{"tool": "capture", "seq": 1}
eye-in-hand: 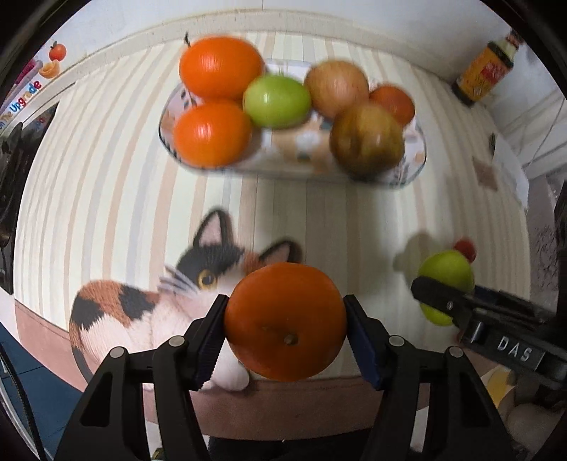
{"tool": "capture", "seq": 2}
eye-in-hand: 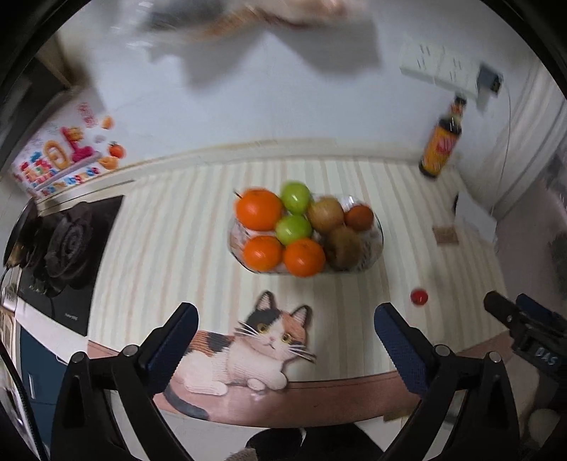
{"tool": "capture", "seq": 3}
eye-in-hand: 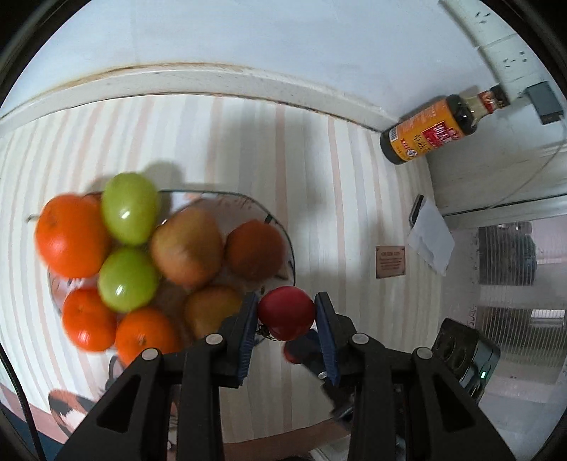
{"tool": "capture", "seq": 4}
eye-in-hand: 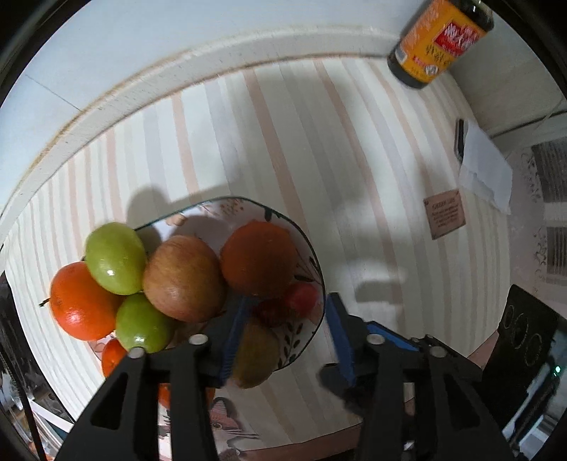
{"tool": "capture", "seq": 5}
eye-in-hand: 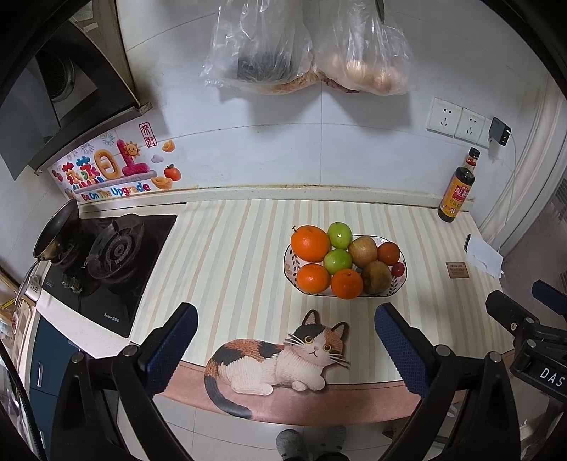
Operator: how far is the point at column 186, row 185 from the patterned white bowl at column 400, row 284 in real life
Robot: 26 in.
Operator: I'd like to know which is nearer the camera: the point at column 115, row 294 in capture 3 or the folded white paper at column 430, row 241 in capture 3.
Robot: The point at column 115, row 294 in capture 3.
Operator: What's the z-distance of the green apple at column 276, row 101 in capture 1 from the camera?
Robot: 6 in.
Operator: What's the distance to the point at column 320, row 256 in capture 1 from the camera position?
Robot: 7 in.
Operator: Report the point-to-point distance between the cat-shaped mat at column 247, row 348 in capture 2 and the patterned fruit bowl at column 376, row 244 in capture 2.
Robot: 11 in.
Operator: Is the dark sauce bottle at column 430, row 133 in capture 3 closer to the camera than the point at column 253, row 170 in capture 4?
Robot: No.
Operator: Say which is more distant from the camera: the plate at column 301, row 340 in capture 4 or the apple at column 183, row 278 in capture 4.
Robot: The plate.
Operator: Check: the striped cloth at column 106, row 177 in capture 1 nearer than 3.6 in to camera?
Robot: No.
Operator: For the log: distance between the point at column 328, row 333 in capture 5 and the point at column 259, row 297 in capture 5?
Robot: 6 in.
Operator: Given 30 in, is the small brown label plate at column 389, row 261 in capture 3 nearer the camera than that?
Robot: Yes.
